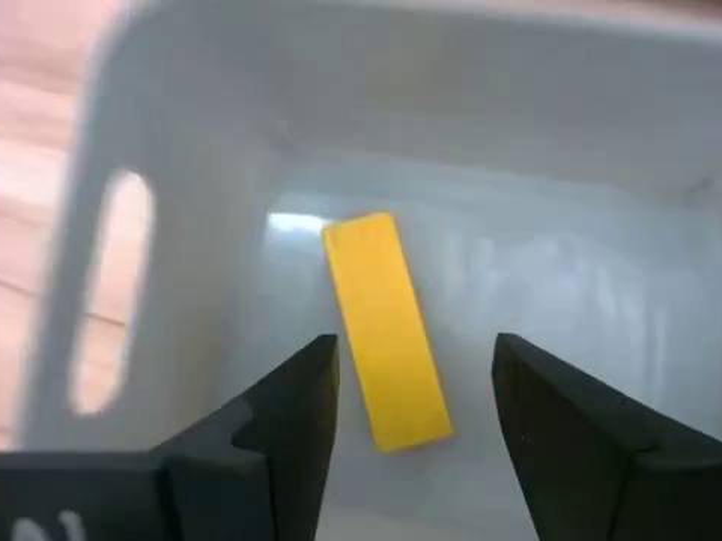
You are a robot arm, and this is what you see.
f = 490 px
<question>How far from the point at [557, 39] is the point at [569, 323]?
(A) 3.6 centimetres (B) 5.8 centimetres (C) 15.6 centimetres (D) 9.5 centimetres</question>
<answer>(D) 9.5 centimetres</answer>
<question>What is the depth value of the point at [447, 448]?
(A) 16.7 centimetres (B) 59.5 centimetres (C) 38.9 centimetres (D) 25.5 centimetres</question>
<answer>(A) 16.7 centimetres</answer>
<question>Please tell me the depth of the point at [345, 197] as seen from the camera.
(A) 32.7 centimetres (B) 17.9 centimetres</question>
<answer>(B) 17.9 centimetres</answer>
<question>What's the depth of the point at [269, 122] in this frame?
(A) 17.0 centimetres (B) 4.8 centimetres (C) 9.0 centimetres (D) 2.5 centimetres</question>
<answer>(A) 17.0 centimetres</answer>
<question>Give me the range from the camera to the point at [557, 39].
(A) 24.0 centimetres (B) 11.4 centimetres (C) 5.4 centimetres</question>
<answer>(B) 11.4 centimetres</answer>
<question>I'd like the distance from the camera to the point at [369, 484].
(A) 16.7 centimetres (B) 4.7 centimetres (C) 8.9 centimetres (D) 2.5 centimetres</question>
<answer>(A) 16.7 centimetres</answer>
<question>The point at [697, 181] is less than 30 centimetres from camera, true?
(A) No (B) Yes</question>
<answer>(B) Yes</answer>
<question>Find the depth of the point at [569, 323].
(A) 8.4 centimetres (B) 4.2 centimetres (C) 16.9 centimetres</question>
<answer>(C) 16.9 centimetres</answer>
